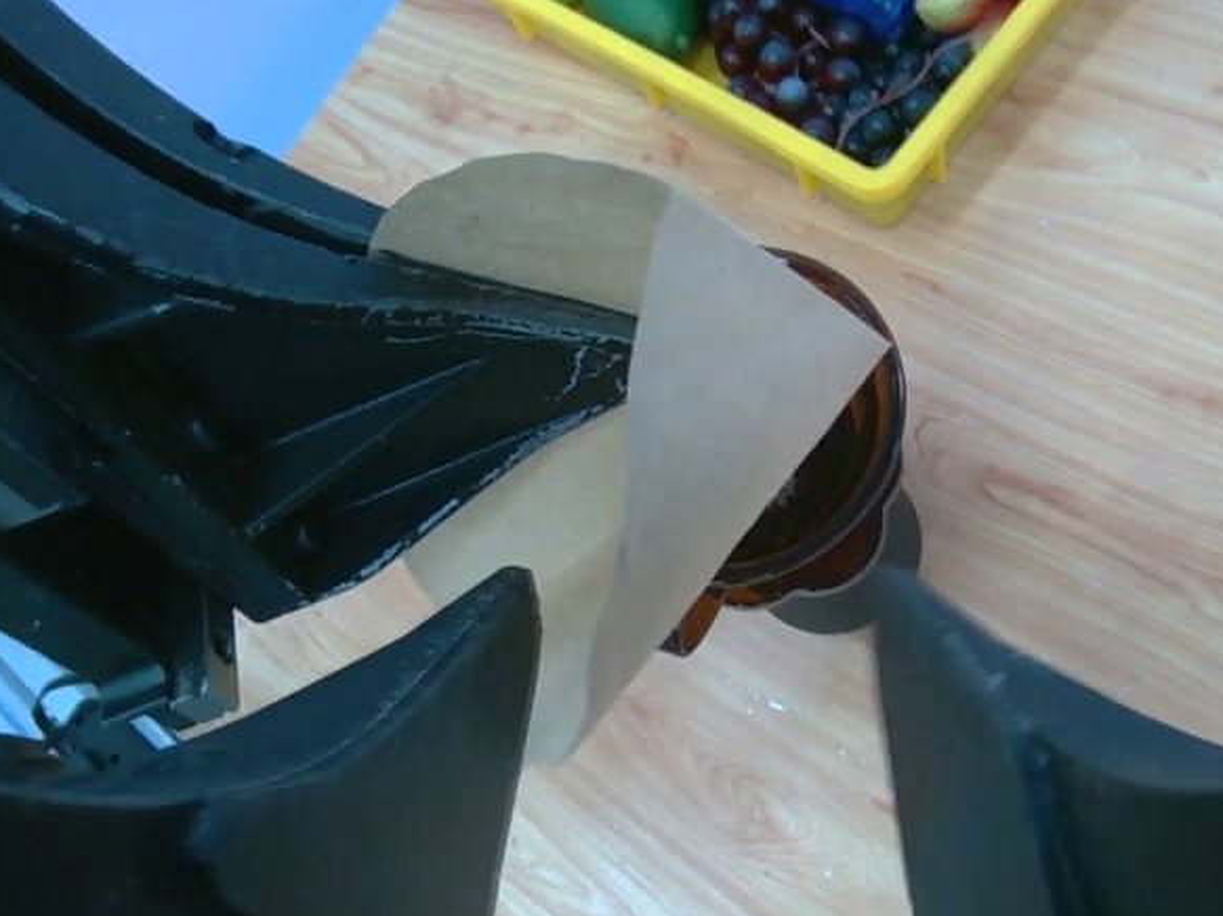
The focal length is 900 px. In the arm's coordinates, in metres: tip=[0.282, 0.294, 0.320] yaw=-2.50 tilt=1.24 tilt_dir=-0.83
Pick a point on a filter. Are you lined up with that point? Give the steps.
Filter: at (707, 402)
Going straight down, the gripper lands at: (669, 588)
Gap right in the image ≈ 0.012 m
Gap up in the image ≈ 0.024 m
Image right, in the arm's axes = (cos(yaw), sin(yaw)) = (cos(-2.50), sin(-2.50)) = (-0.801, -0.598)
Image up, in the arm's axes = (-sin(yaw), cos(yaw)) = (0.598, -0.801)
Move = gap right × image right + gap up × image up = 0.012 × (-0.801, -0.598) + 0.024 × (0.598, -0.801) = (0.005, -0.026) m
Goal = tip + move = (0.282, 0.294) + (0.005, -0.026) = (0.287, 0.268) m
Length of the move = √(0.005² + (-0.026)²) = 0.026 m
Lined up (within 0.02 m)? 0.026 ≥ 0.02, so no
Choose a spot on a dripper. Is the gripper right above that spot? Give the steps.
Dripper: at (850, 473)
Going straight down, the gripper lands at: (669, 588)
Gap right in the image ≈ 0.019 m
Gap up in the image ≈ 0.053 m
Image right, in the arm's axes = (cos(yaw), sin(yaw)) = (cos(-2.50), sin(-2.50)) = (-0.801, -0.598)
Image up, in the arm's axes = (-sin(yaw), cos(yaw)) = (0.598, -0.801)
Move = gap right × image right + gap up × image up = 0.019 × (-0.801, -0.598) + 0.053 × (0.598, -0.801) = (0.016, -0.054) m
Goal = tip + move = (0.282, 0.294) + (0.016, -0.054) = (0.298, 0.240) m
Length of the move = √(0.016² + (-0.054)²) = 0.056 m
Lined up (within 0.02 m)? 0.056 ≥ 0.02, so no
